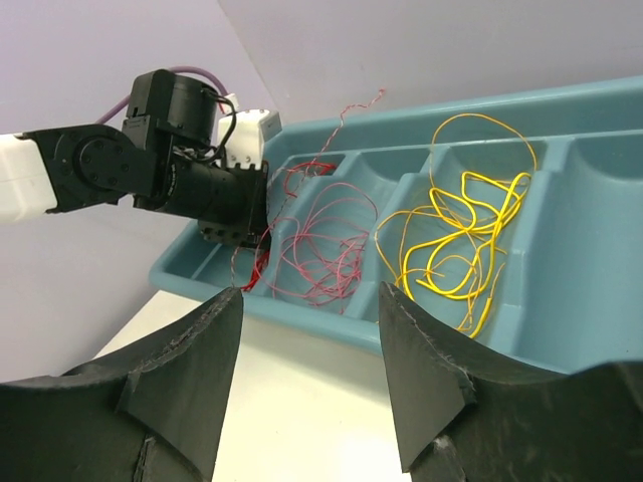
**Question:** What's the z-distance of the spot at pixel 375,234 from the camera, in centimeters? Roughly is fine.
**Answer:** That's 35 centimeters.

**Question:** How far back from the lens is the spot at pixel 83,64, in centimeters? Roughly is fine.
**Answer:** About 49 centimeters.

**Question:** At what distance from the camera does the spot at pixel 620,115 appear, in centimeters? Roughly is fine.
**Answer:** 34 centimeters or so.

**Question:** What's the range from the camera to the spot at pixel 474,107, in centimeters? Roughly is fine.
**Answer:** Somewhere near 40 centimeters.

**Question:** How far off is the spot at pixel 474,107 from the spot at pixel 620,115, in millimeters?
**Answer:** Approximately 123 millimeters.

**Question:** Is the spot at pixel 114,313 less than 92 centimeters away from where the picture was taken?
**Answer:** Yes.

